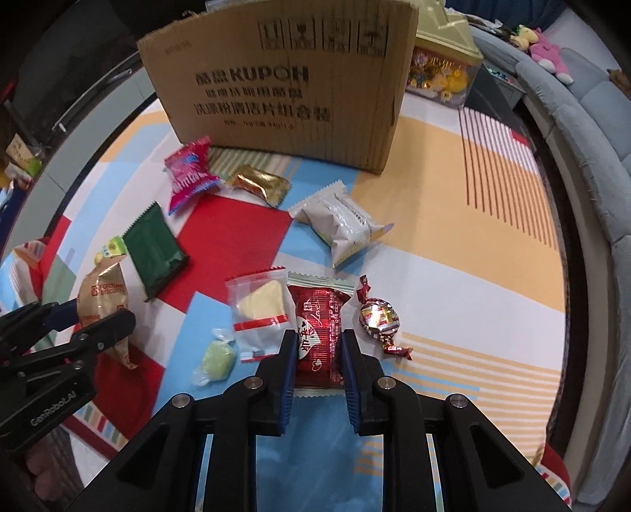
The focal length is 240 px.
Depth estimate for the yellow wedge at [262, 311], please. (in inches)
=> About 6.0 inches
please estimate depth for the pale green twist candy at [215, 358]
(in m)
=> About 0.143 metres
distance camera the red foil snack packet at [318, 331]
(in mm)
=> About 113 millimetres
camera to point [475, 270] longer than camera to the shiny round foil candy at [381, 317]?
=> Yes
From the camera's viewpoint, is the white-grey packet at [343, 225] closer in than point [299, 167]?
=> Yes
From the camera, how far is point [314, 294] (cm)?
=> About 12.0 centimetres
